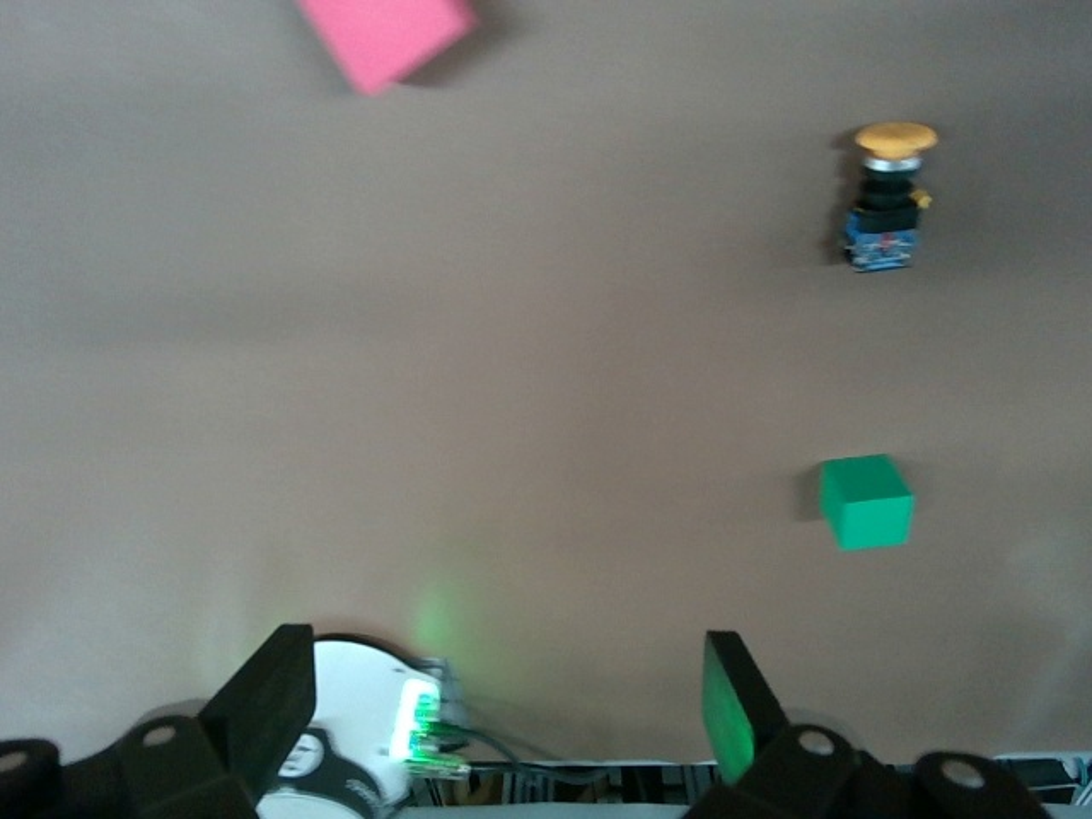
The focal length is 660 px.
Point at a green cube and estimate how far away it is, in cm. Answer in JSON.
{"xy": [865, 502], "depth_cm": 47.8}
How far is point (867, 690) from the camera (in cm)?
68.0
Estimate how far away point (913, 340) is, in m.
0.457
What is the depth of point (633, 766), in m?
0.777
